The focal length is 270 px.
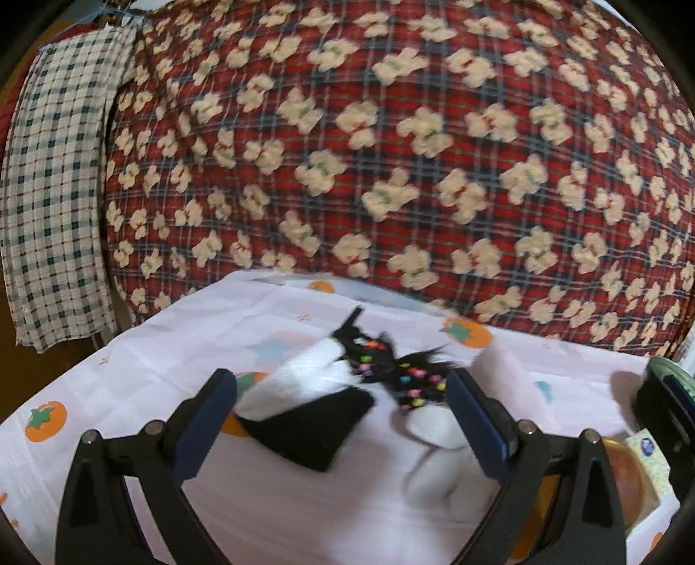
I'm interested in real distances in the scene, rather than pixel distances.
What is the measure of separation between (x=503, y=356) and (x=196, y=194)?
60.6cm

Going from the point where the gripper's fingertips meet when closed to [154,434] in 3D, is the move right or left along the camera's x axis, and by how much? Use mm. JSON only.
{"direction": "left", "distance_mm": 59}

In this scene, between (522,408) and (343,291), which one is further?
(343,291)

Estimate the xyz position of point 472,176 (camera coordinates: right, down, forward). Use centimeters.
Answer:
(18.2, -16.6, 30.6)

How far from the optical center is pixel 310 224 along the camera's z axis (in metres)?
0.413

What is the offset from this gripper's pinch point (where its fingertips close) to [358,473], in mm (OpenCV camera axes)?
(13, 91, 30)

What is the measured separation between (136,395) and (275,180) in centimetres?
35.9

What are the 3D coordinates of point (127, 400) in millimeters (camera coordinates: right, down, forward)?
(-197, 95, 173)

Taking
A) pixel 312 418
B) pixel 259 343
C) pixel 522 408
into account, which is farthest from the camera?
pixel 259 343

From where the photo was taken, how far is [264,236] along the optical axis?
1.539 ft

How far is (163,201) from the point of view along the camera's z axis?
1.632ft

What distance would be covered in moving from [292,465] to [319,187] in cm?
35.5

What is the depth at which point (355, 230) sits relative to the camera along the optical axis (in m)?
0.391

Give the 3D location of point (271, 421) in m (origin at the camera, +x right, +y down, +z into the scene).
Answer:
(-0.052, 0.095, 0.182)

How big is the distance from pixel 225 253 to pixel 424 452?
51.0 cm

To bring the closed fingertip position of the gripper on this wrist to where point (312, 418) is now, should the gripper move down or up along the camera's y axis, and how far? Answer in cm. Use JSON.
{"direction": "down", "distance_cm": 6.1}

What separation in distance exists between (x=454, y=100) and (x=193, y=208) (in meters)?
0.541

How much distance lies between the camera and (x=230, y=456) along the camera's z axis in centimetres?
15.8

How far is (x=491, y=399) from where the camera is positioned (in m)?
0.083

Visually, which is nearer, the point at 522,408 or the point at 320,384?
the point at 522,408

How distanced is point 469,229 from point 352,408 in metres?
0.287

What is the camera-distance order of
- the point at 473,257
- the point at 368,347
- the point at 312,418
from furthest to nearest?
the point at 473,257
the point at 368,347
the point at 312,418

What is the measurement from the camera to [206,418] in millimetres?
81

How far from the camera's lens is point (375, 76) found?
280mm

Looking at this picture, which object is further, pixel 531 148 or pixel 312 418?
pixel 531 148

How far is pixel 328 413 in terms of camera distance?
0.660 ft

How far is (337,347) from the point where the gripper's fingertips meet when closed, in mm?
104
